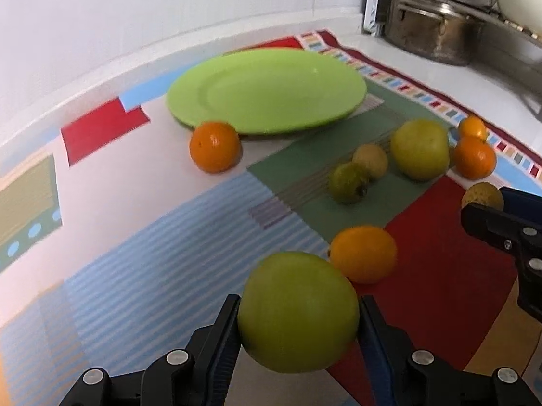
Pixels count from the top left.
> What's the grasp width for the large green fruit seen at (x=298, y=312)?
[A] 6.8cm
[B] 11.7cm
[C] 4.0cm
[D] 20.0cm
C
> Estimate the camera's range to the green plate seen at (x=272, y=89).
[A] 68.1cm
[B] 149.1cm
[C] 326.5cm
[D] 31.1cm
D
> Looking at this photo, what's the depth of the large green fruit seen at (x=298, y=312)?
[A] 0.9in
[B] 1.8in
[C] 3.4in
C
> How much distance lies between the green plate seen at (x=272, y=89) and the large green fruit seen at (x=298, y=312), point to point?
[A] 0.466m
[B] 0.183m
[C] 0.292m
C
